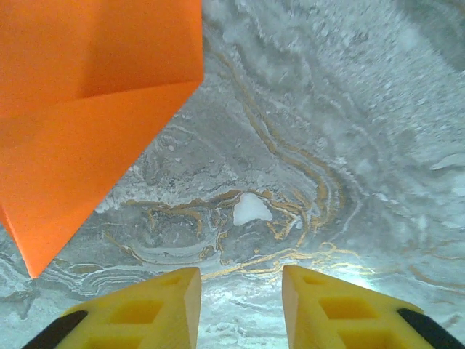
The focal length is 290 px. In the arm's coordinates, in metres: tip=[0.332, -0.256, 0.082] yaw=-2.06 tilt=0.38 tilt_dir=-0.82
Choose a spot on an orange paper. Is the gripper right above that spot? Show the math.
Orange paper: pixel (97, 73)
Going straight down, the gripper lands at: (225, 228)
Error right in the image ≈ -0.061 m
Error up in the image ≈ 0.080 m
Image right, in the arm's axes = (cos(yaw), sin(yaw)) = (cos(-2.06), sin(-2.06)) = (-0.470, -0.883)
Image up, in the arm's axes = (-sin(yaw), cos(yaw)) = (0.883, -0.470)
Move = error right * image right + error up * image up = -0.061 * (-0.470, -0.883) + 0.080 * (0.883, -0.470) = (0.099, 0.016) m
New position = tip + move = (0.332, -0.256) + (0.099, 0.016) = (0.431, -0.240) m
Length of the move = sqrt(0.099^2 + 0.016^2) = 0.100 m
Lined up (within 0.02 m)? 0.100 >= 0.02, so no
